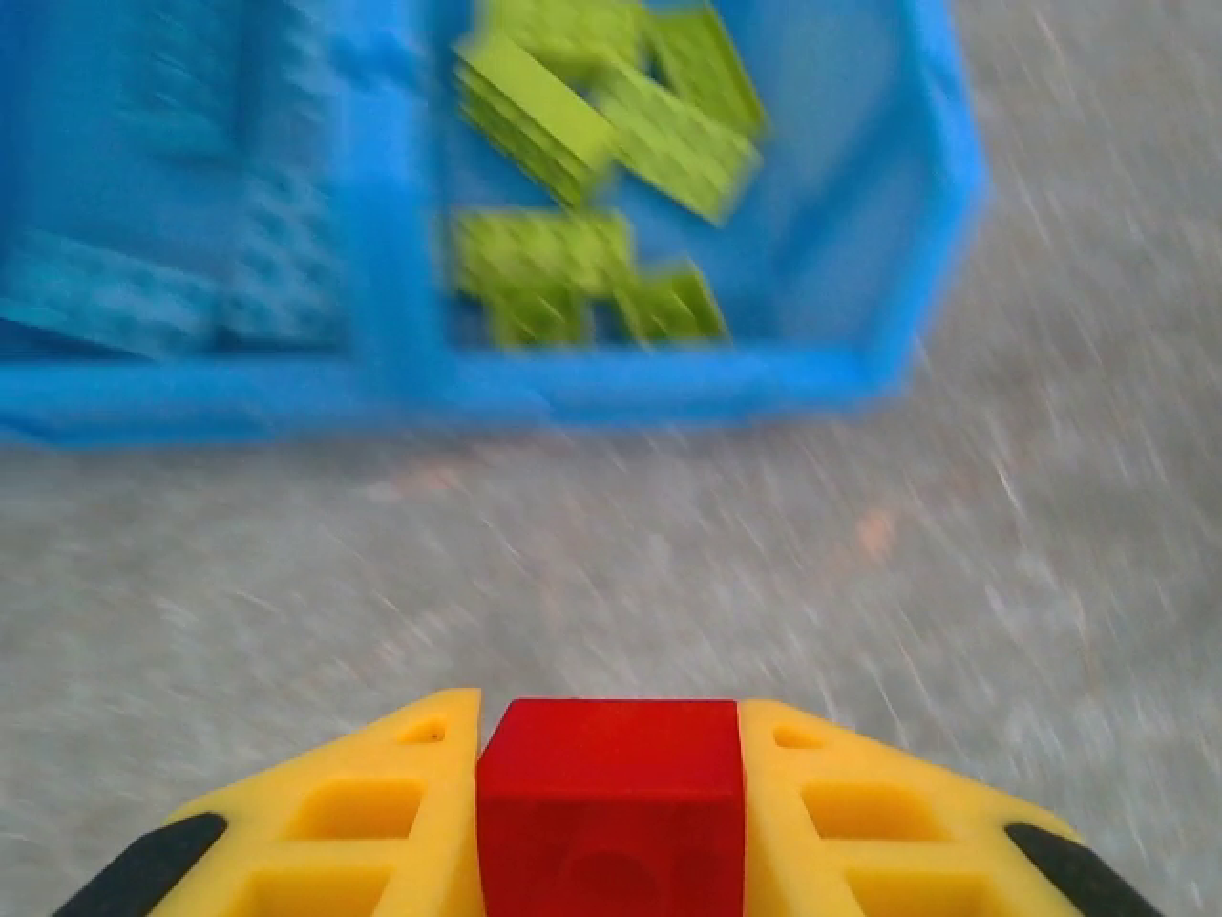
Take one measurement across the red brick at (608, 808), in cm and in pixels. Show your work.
Physical size ≈ 2.8 cm
Opposite edges: (478, 808), (745, 808)
Apparent size = 745 − 478 = 267 px
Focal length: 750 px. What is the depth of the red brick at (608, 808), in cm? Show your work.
Distance from the camera = focal length × physical size ÷ apparent size = 750 × 2.8 ÷ 267 = 7.9 cm
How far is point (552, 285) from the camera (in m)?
0.265
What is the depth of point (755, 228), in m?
0.302
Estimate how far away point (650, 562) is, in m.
0.270
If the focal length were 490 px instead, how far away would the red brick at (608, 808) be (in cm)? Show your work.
Distance from the camera = focal length × physical size ÷ apparent size = 490 × 2.8 ÷ 267 = 5.1 cm
